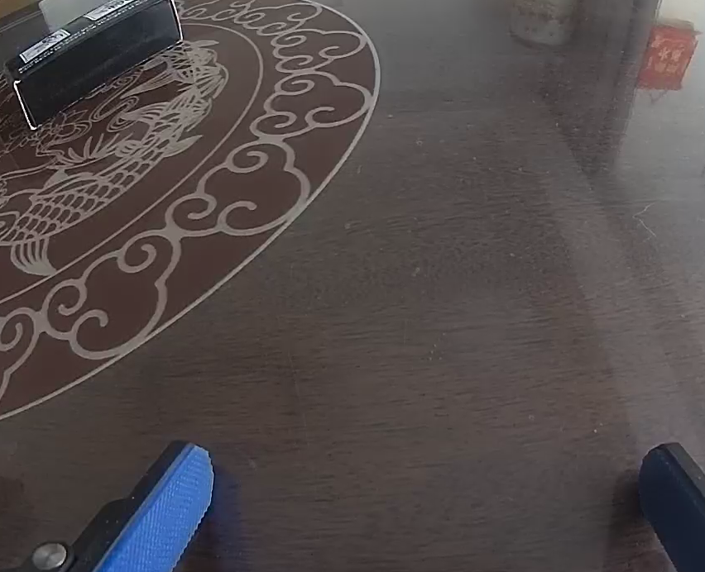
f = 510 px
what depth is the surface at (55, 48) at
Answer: 226 mm
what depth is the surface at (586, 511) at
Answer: 100 mm
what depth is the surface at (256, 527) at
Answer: 108 mm
